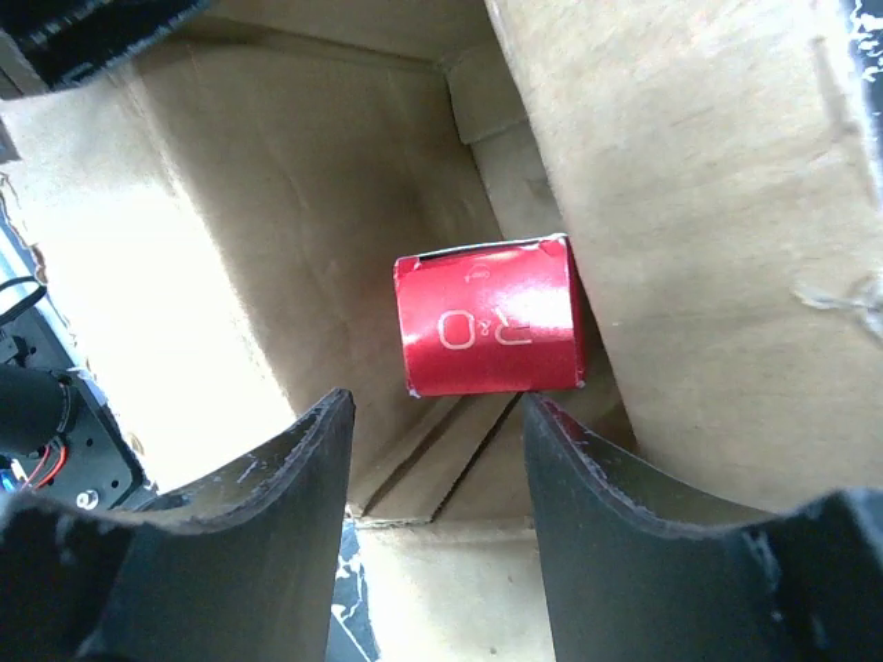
| the red carton grasp width (cm) | 4.7 |
| camera-to-red carton distance (cm) | 13.9 |
